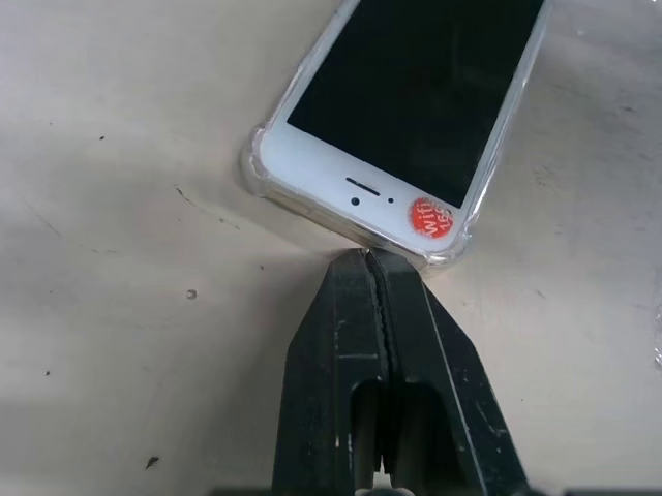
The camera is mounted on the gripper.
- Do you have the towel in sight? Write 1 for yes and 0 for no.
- 0
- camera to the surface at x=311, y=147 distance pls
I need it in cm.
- 10 cm.
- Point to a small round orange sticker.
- x=430, y=218
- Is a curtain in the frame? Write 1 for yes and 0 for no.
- 0
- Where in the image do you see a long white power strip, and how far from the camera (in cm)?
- The camera can't see the long white power strip from here.
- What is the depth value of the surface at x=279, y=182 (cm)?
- 10 cm.
